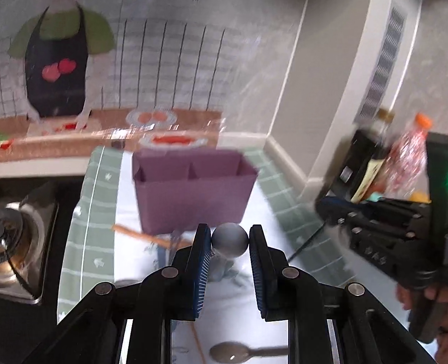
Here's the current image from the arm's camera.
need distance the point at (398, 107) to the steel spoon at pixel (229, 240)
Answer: 525mm
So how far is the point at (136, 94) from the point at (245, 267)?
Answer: 402mm
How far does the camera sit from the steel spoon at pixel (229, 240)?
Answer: 118mm
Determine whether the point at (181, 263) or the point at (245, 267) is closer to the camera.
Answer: The point at (181, 263)
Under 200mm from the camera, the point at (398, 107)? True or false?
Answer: False
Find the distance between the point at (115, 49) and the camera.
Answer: 343mm
